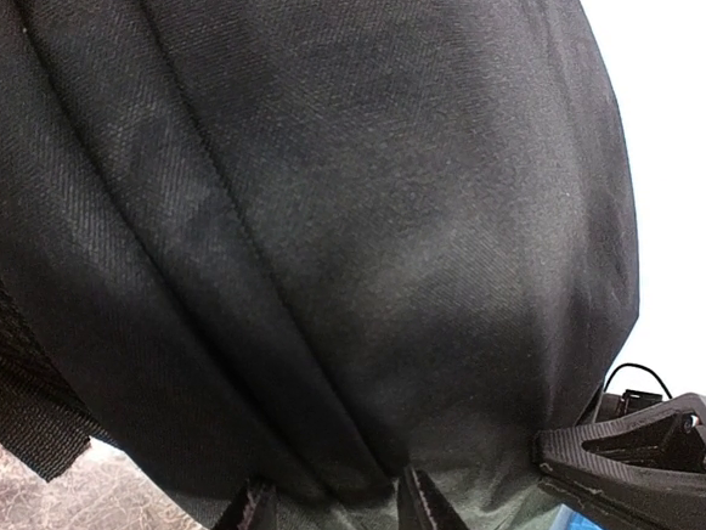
<question>How far apart, point to point, are the spot at <111, 454> and the spot at <202, 89>, in inches?</question>
<answer>Roughly 5.2 inches</answer>
<question>Answer this for the image: the spot at <288, 253> closer to the camera than the spot at <111, 454>? (yes/no)</question>
<answer>Yes</answer>
<question>If you stretched a string from the spot at <294, 45> straight to the spot at <66, 524>, how long would it be, in inches?</question>
<answer>Roughly 6.7 inches</answer>
<question>Which is at a greater distance from the camera, the spot at <66, 524> or the spot at <294, 45>?</question>
<answer>The spot at <66, 524></answer>
